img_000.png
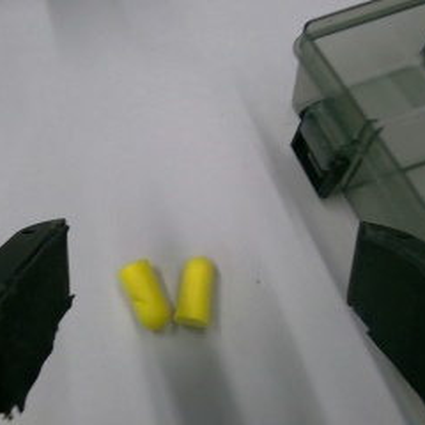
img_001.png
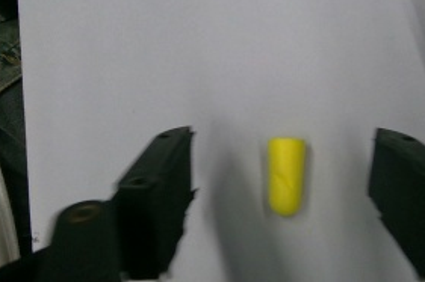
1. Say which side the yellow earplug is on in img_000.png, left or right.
left
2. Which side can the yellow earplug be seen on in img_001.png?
right
